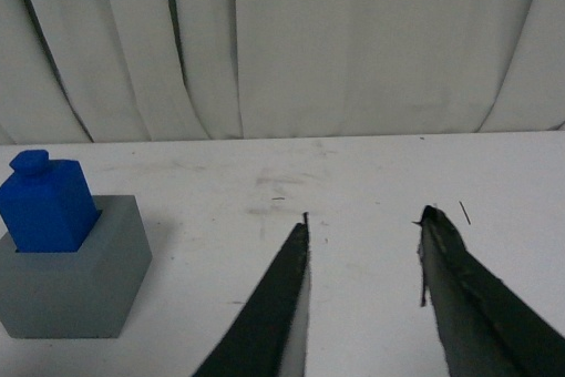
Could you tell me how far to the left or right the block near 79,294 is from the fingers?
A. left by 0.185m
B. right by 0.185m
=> A. left by 0.185m
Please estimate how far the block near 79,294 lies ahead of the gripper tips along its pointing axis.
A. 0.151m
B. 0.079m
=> A. 0.151m
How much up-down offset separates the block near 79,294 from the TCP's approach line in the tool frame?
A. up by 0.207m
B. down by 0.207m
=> B. down by 0.207m
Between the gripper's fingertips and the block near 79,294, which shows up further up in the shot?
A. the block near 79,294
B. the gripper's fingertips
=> B. the gripper's fingertips
